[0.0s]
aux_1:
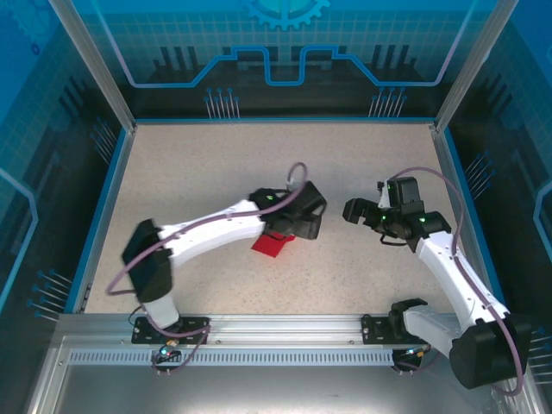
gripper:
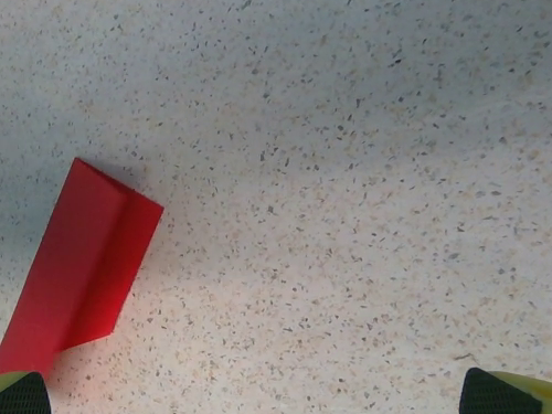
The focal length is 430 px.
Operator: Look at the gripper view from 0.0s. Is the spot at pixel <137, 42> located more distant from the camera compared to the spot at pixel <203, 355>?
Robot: yes
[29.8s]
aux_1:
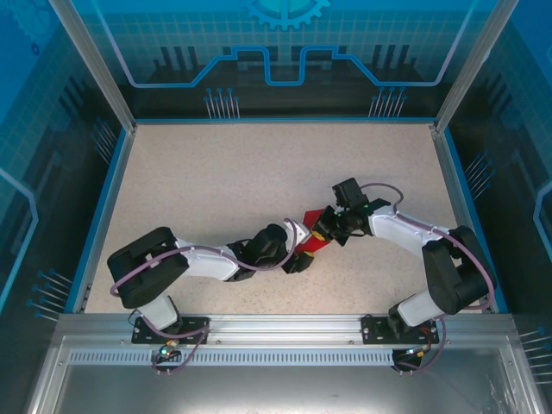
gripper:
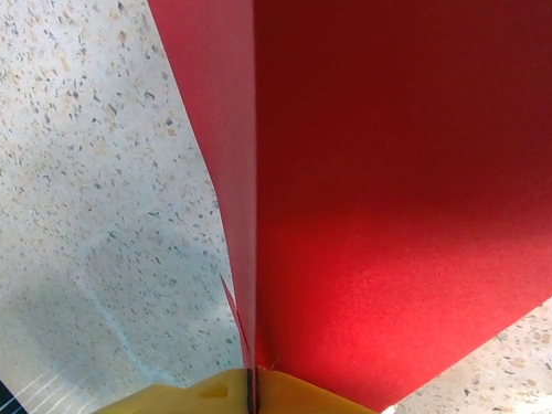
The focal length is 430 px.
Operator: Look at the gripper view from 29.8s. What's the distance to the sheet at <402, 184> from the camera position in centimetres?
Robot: It's about 10.6 centimetres away.
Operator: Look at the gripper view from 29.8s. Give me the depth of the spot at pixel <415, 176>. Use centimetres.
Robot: About 10.3 centimetres.
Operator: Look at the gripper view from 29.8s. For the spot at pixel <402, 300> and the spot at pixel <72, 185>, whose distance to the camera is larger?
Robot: It's the spot at pixel <72, 185>.
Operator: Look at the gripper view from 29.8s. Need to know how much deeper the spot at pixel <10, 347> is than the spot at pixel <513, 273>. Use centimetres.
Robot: Roughly 33.0 centimetres farther from the camera.
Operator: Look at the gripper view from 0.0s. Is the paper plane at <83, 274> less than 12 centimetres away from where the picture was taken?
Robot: no
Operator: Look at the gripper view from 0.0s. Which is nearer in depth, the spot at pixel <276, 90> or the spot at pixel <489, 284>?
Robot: The spot at pixel <489, 284> sits closer.
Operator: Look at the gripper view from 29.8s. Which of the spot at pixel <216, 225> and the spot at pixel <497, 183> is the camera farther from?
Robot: The spot at pixel <216, 225> is deeper.
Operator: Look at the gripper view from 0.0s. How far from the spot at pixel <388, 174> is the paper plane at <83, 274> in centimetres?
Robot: Just about 19.0 centimetres.
